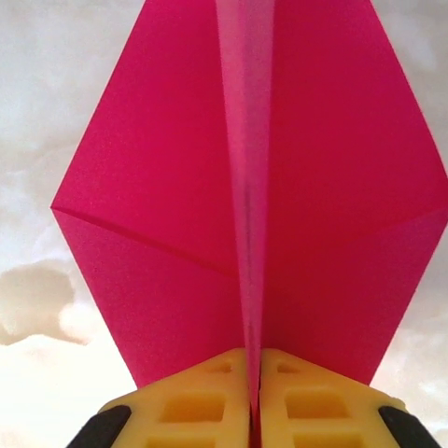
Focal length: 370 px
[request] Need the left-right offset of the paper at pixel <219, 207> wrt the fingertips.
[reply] 0.9cm left
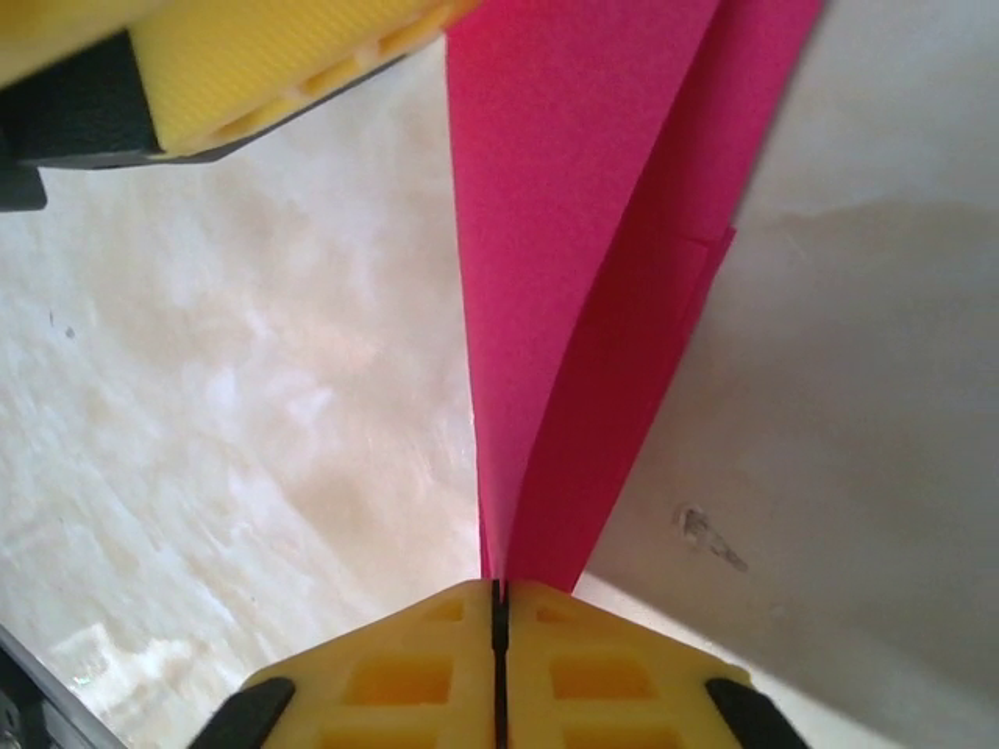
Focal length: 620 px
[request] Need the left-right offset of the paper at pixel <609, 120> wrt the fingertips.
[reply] 1.3cm right
